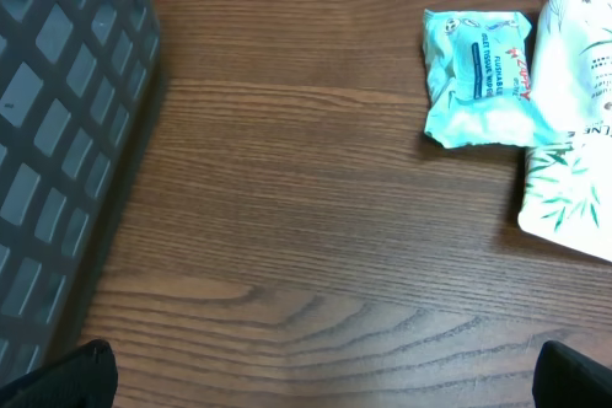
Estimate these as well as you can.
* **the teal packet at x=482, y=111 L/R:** right
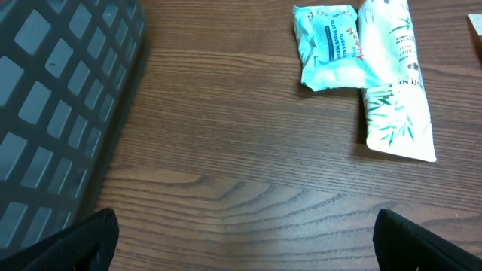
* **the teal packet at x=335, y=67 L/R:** right
